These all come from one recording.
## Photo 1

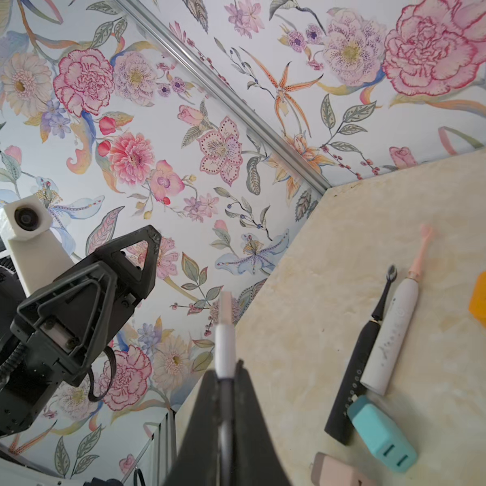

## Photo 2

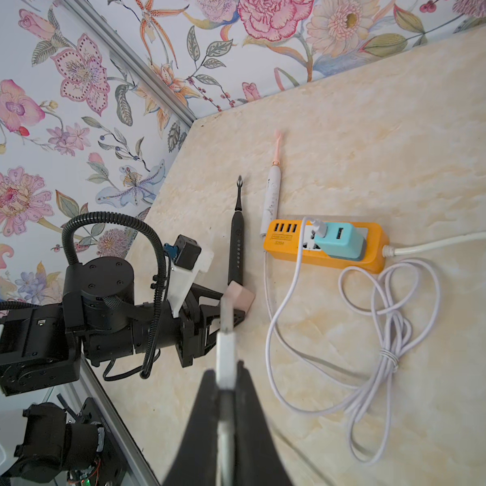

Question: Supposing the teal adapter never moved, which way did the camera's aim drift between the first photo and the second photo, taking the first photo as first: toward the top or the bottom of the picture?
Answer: the bottom

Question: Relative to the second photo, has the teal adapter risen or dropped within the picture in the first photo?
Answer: dropped

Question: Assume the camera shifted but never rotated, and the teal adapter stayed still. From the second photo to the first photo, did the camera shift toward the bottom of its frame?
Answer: no

